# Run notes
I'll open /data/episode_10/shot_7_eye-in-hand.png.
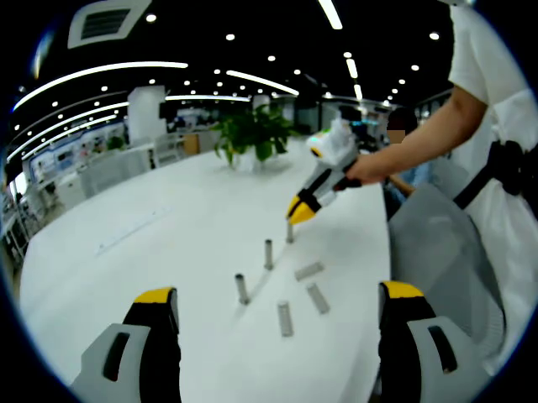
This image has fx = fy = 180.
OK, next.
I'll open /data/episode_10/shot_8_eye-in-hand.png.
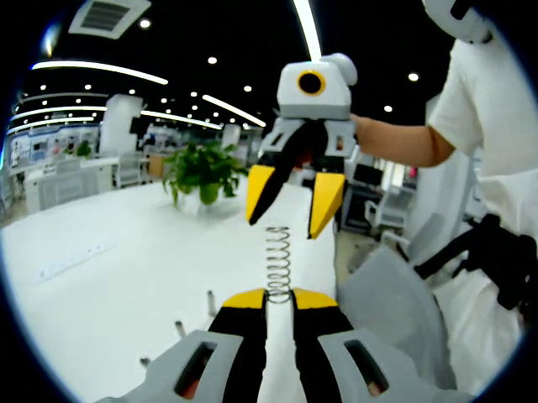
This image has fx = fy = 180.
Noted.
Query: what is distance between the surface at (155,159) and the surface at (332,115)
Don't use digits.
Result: Four hundred eleven centimetres.
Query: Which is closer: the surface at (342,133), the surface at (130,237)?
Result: The surface at (342,133).
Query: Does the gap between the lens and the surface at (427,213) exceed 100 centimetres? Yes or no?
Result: Yes.
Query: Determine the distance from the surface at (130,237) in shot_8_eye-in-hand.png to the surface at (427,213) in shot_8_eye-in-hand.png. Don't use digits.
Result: Two hundred eighty centimetres.
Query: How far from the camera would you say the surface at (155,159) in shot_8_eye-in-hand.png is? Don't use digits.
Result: Three hundred fifteen centimetres.
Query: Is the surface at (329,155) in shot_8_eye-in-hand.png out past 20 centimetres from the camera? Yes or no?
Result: No.
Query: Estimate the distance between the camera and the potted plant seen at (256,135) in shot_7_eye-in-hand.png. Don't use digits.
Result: Sixty-six centimetres.
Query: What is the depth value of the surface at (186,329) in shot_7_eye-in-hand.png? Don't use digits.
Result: Eighteen centimetres.
